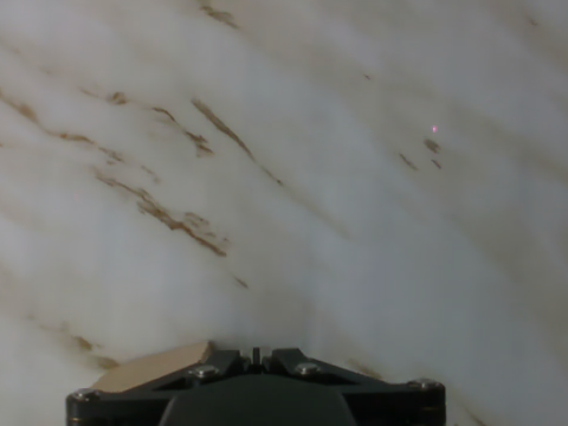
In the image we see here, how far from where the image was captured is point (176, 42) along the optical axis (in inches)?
11.63

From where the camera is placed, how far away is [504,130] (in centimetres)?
30.1

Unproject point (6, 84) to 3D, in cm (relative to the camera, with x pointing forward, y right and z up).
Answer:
(29.2, -15.3, 7.1)

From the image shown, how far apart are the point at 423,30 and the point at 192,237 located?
0.565 feet

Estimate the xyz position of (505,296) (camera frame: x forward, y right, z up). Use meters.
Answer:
(0.299, 0.122, -0.046)

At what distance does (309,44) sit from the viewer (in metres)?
0.298

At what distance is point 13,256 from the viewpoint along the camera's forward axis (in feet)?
0.952

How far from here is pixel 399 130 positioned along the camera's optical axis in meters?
0.299

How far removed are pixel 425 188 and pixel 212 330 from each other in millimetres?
141

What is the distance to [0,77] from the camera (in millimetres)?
292

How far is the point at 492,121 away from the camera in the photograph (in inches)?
11.84

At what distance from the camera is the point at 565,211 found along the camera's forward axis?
0.988 feet

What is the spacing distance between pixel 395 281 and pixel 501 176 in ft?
0.268

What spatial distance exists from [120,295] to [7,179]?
0.089 metres

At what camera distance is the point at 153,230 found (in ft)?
0.963

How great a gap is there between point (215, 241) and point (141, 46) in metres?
0.116

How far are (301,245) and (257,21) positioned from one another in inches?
4.99

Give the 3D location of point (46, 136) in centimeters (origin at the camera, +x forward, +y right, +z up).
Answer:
(29.2, -13.1, 4.2)
